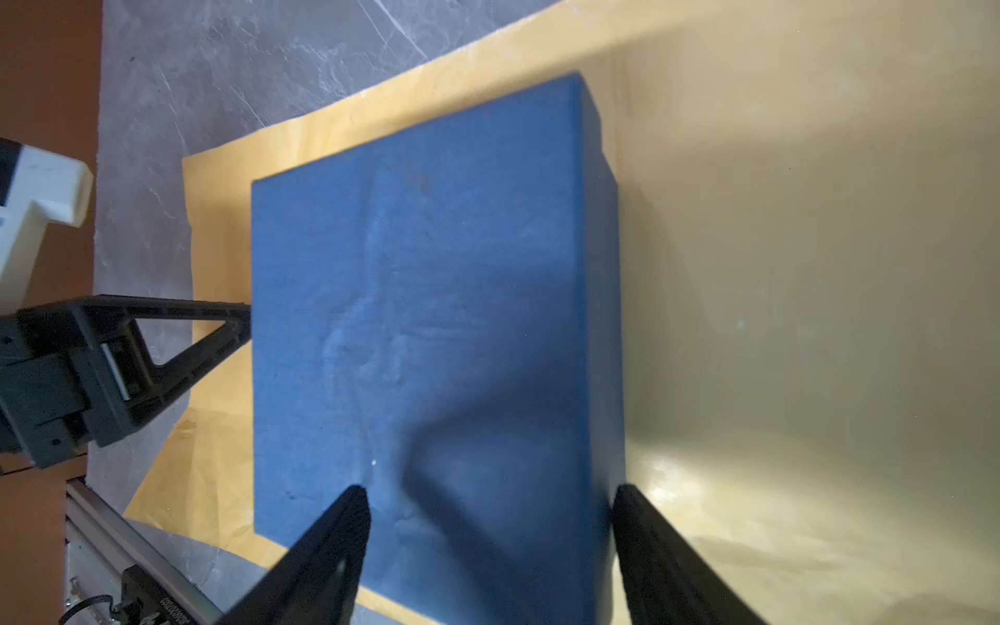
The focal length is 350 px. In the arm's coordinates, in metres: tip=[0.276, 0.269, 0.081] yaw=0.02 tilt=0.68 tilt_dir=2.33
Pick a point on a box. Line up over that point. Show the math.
Box: pixel (433, 297)
Going straight down, the gripper lands at: (491, 505)
Gap right in the picture ≈ -0.018 m
Gap up in the picture ≈ 0.053 m
Picture right, in the arm's axes = (cos(yaw), sin(yaw)) = (cos(0.02), sin(0.02)) = (1.000, 0.020)
Picture up, in the arm's axes = (-sin(yaw), cos(yaw)) = (-0.020, 1.000)
Move = gap right * picture right + gap up * picture up = -0.018 * (1.000, 0.020) + 0.053 * (-0.020, 1.000) = (-0.019, 0.053) m
Goal = tip + move = (0.276, 0.269) + (-0.019, 0.053) = (0.257, 0.322) m
Length of the move = sqrt((-0.019)^2 + 0.053^2) = 0.056 m
Lined up already (within 0.02 m)? 0.056 >= 0.02, so no
